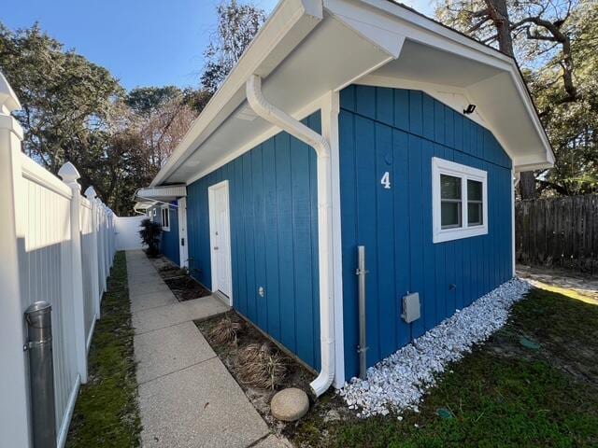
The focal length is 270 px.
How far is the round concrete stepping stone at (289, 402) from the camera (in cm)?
210.9
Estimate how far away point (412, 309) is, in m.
2.959
